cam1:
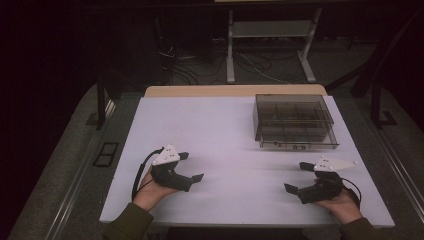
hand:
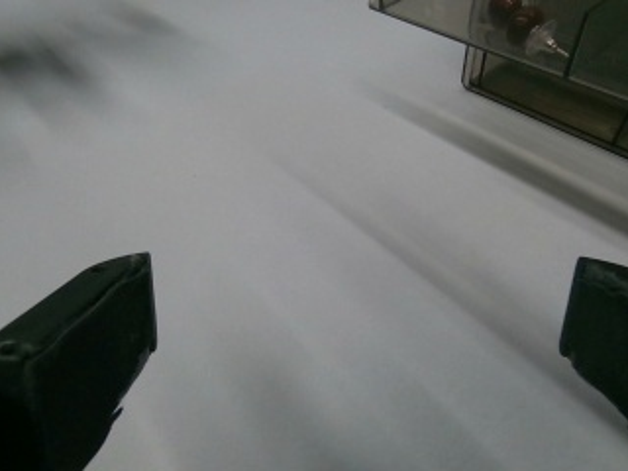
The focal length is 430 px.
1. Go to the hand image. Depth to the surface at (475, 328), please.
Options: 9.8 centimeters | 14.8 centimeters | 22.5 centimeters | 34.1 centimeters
14.8 centimeters
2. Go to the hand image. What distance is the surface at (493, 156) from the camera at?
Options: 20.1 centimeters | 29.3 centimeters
20.1 centimeters
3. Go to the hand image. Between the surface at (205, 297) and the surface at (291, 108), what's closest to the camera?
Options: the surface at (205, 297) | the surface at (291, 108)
the surface at (205, 297)
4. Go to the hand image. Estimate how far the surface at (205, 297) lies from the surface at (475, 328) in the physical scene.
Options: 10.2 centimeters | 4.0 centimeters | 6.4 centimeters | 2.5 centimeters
10.2 centimeters
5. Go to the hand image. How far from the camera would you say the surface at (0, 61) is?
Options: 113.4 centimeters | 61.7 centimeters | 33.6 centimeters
33.6 centimeters
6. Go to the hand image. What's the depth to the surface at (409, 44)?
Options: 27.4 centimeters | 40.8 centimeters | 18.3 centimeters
27.4 centimeters
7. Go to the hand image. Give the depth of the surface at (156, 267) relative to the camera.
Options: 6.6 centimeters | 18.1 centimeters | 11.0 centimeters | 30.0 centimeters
18.1 centimeters
